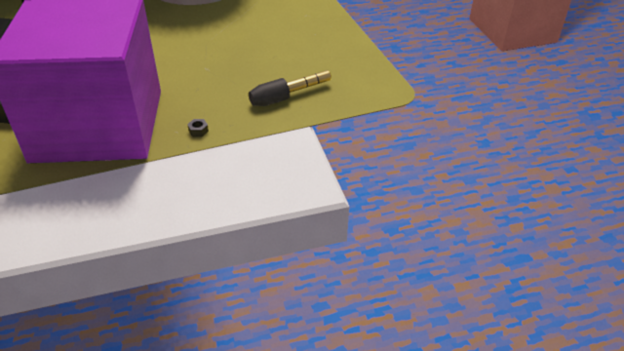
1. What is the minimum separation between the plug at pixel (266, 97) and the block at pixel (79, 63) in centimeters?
5.2
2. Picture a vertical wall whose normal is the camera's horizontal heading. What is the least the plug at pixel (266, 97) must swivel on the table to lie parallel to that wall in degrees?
29
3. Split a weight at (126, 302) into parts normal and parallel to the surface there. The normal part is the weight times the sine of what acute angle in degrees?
90
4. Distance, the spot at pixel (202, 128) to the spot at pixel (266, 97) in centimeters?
4.1
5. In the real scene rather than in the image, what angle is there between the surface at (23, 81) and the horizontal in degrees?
90
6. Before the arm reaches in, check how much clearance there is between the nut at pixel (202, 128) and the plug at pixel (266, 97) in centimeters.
3.0
